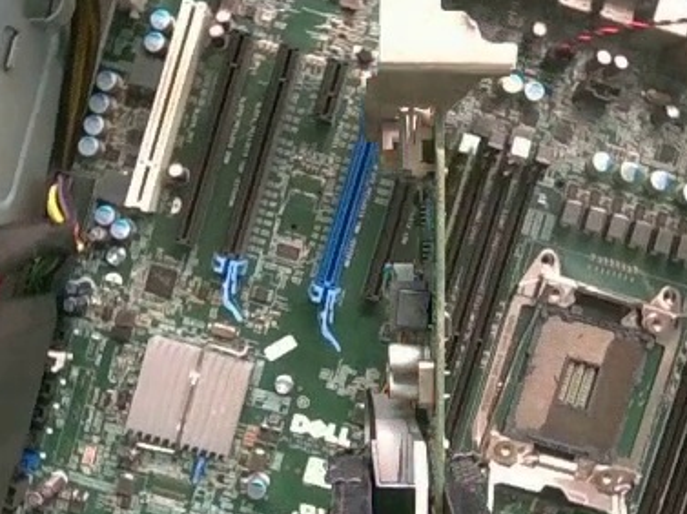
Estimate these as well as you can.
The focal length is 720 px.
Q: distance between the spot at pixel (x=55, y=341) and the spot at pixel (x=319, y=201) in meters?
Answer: It comes to 0.125 m.
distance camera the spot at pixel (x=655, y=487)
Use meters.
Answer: The camera is 0.307 m from the spot at pixel (x=655, y=487).
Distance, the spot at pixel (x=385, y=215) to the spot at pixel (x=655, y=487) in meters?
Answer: My estimate is 0.167 m.
